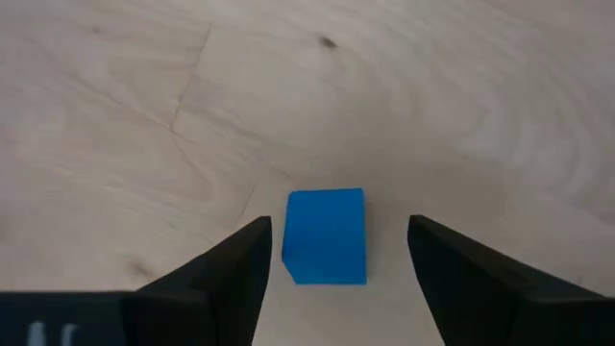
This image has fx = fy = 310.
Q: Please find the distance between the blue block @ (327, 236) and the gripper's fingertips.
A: 6 mm
